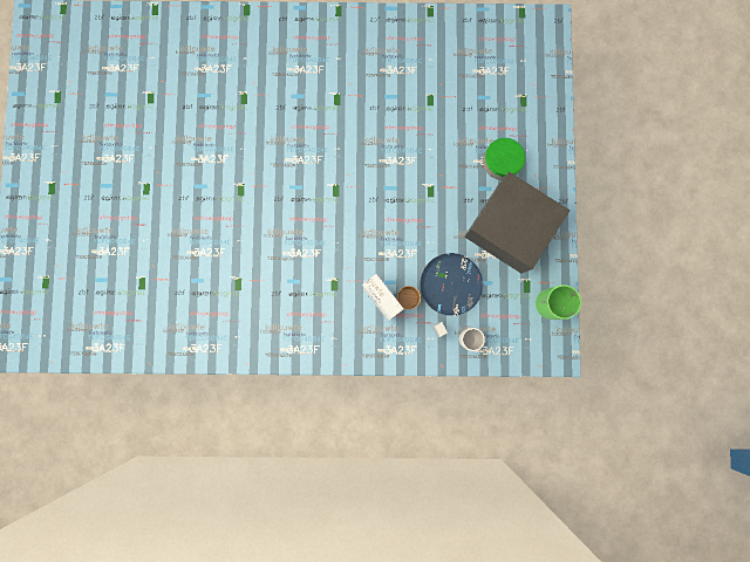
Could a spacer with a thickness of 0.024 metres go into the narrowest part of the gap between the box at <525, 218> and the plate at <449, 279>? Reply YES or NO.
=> YES
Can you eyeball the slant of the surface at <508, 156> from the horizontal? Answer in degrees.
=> 0 degrees
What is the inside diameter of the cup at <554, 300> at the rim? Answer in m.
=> 0.062 metres
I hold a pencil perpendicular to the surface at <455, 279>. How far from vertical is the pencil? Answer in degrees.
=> 0 degrees
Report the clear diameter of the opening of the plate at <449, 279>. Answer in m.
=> 0.129 metres
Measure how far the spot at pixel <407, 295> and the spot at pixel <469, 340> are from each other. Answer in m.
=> 0.159 metres
